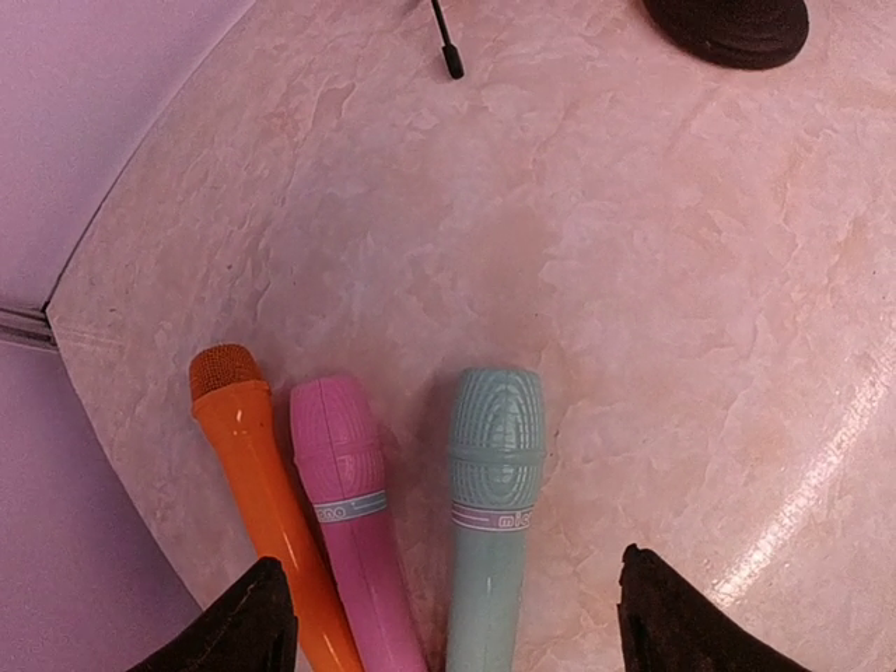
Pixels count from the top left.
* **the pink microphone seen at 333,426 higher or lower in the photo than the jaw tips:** higher
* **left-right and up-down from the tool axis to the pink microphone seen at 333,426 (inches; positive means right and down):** [-2, 2]
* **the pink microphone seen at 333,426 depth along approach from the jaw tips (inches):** 5
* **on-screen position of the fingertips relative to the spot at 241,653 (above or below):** above
